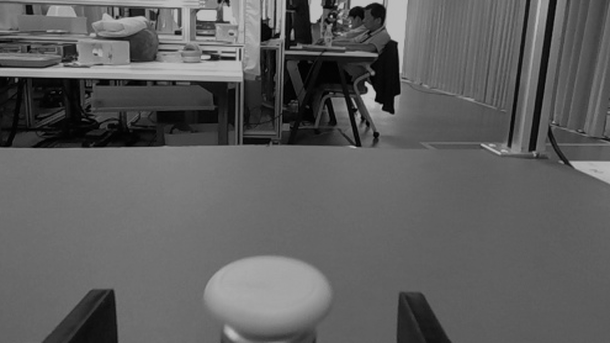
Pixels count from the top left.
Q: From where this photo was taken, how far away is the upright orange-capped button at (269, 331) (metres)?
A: The camera is 0.125 metres from the upright orange-capped button at (269, 331).
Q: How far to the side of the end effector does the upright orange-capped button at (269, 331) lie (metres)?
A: For the upright orange-capped button at (269, 331): 0.006 metres right.
